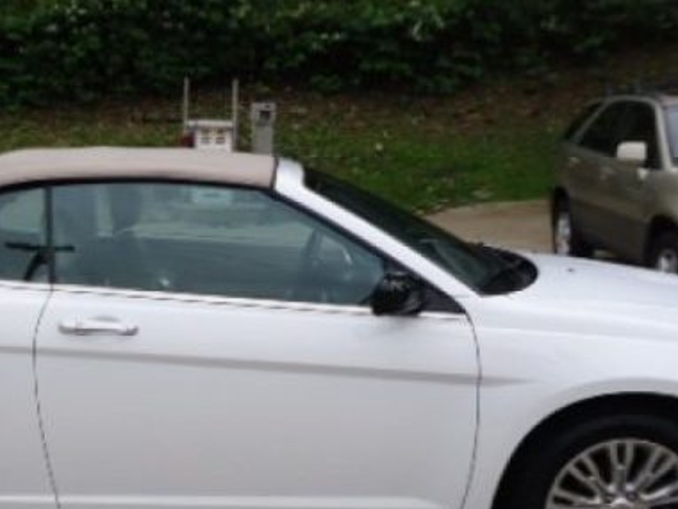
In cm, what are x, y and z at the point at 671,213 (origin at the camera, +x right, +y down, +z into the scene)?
(221, -26, 756)

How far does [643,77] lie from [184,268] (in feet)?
55.4

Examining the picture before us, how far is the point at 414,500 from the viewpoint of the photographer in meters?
3.53

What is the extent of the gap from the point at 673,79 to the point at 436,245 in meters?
15.9

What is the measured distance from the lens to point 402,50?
61.8 ft

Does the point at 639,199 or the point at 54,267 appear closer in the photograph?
the point at 54,267

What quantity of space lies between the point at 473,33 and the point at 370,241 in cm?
1608

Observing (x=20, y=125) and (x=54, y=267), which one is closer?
(x=54, y=267)

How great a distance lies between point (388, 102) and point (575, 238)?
9379 mm

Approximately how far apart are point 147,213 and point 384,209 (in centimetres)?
95

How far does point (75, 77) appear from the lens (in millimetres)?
18266

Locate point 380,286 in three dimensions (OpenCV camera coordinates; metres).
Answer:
(0.13, 0.11, 3.47)

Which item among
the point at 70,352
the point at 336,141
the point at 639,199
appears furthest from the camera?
the point at 336,141

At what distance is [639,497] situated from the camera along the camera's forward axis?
3599 millimetres

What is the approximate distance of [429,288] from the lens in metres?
3.57

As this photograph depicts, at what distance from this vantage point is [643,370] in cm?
353

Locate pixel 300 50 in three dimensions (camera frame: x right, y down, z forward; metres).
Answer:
(-0.69, -3.49, 18.69)

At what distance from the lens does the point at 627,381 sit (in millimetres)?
3521

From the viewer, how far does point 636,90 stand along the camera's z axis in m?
9.53

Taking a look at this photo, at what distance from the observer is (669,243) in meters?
7.68

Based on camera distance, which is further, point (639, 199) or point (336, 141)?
point (336, 141)

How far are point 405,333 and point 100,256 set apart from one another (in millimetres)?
1047

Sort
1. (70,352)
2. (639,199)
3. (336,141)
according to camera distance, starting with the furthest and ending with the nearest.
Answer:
(336,141) → (639,199) → (70,352)
